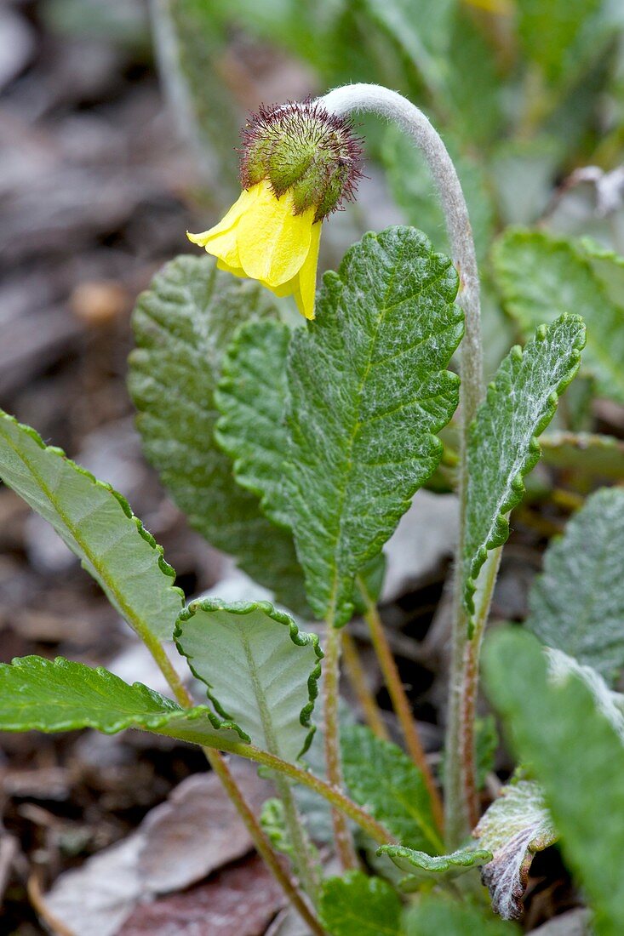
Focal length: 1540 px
Guess how far the curved flower stem at (466, 404) is from the lens. I need it in millimeters. A rough figure will do. -> The curved flower stem at (466, 404) sits 165 mm from the camera.
Guess how far the flower petal at (273, 237) is from the lens. I need it in millimeters. A rough figure will do. -> The flower petal at (273, 237) sits 156 mm from the camera.
Guess how far the yellow mountain-avens flower at (285, 198) is from the lens. I need it in millimeters. A rough figure will do. -> The yellow mountain-avens flower at (285, 198) sits 156 mm from the camera.
Guess how far the hairy flower bud is from the lens. I need it in millimeters. A rough figure will do. -> The hairy flower bud sits 156 mm from the camera.
Guess how far the small green leaflet at (367, 404) is from the lens. I need it in millimeters. A rough figure will do. -> The small green leaflet at (367, 404) sits 161 mm from the camera.
